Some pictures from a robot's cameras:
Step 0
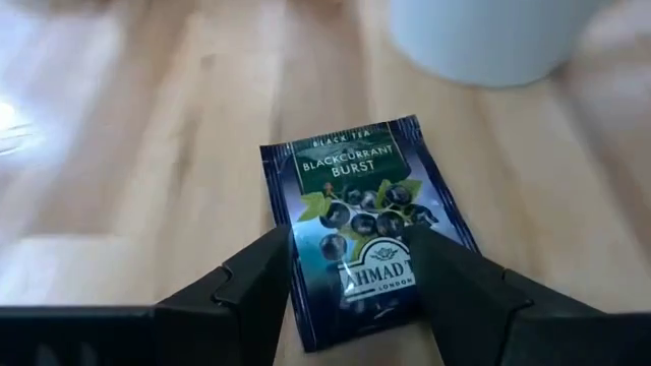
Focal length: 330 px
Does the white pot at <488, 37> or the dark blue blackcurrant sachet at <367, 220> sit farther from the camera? The white pot.
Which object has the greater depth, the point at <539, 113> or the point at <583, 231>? The point at <539, 113>.
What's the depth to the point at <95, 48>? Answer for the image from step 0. 157 mm.
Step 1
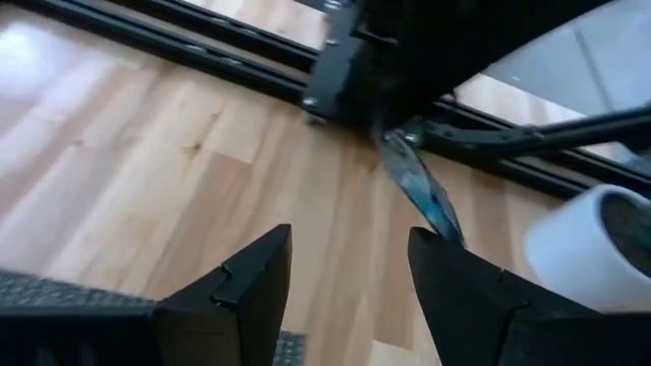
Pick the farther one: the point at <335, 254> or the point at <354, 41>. The point at <354, 41>.
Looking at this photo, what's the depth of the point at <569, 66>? 2296 mm.
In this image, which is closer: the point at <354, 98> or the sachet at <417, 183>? The sachet at <417, 183>.
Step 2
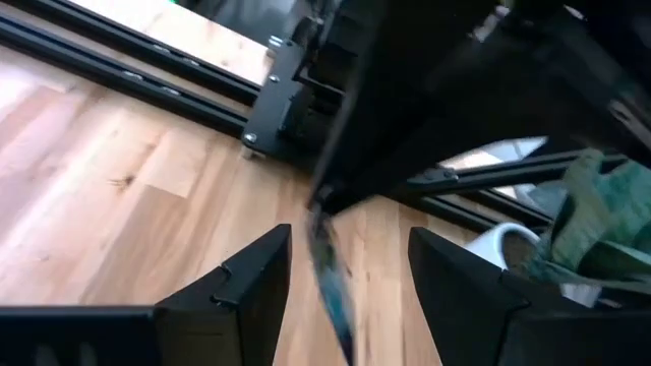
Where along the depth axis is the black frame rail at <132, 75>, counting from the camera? 313 mm.
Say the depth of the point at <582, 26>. 74 mm.
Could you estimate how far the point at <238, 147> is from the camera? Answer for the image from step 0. 125 mm.
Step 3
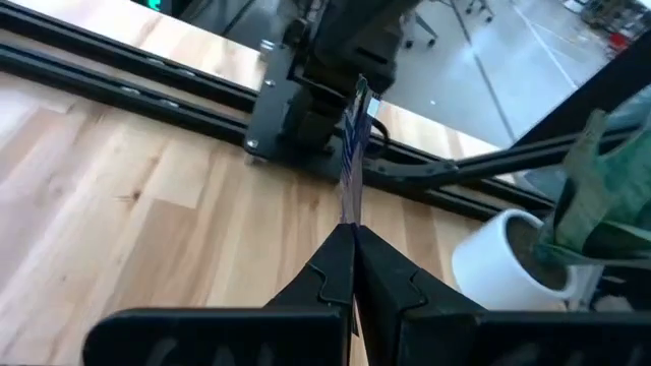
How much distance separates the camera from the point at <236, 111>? 369 mm.
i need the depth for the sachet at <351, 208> 106 mm.
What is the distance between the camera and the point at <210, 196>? 301 mm.
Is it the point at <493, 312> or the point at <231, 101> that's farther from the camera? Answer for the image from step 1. The point at <231, 101>.
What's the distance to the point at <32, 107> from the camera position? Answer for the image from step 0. 138 mm.
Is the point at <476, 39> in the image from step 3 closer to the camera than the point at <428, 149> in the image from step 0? No.
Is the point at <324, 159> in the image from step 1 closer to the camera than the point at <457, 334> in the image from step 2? No.
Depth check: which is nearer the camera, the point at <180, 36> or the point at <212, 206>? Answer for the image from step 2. The point at <212, 206>.
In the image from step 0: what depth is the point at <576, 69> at 144 mm.
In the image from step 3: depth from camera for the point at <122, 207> 264 mm.
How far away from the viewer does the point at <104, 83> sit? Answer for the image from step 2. 310 mm.
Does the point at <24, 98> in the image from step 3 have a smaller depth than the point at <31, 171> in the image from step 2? No.
